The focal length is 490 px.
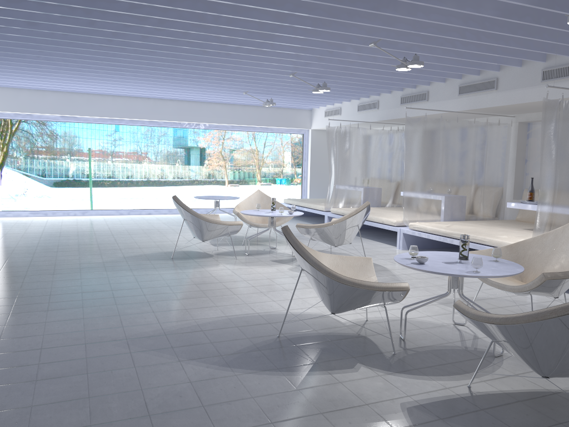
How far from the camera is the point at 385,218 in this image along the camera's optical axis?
286 inches

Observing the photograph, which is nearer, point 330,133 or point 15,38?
point 15,38

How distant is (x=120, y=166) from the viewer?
11818mm

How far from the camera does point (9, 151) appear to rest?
10874mm

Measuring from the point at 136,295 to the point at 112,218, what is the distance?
5906 mm

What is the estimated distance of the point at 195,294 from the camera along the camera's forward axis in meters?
4.34

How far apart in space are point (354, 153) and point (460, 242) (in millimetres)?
5926

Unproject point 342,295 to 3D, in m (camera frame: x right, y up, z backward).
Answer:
(0.35, -0.50, -2.99)

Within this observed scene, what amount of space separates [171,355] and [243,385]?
595mm

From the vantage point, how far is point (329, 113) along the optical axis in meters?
10.9

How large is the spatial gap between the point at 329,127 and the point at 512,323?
694 centimetres

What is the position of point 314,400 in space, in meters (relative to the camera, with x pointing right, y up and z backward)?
(0.15, -0.93, -2.44)

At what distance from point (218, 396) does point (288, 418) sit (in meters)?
0.41

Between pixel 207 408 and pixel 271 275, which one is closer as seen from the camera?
pixel 207 408

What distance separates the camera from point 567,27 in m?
4.55

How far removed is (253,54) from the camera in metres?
5.93

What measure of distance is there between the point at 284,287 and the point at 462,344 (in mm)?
1840

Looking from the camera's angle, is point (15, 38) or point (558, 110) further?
point (15, 38)

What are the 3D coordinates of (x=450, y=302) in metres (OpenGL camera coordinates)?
(1.44, -0.77, -4.28)

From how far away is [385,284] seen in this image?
2.92 m

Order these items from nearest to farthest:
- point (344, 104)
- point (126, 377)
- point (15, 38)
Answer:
point (126, 377) → point (15, 38) → point (344, 104)

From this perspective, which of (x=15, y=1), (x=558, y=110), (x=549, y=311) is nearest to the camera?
(x=549, y=311)

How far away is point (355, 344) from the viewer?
3221 millimetres
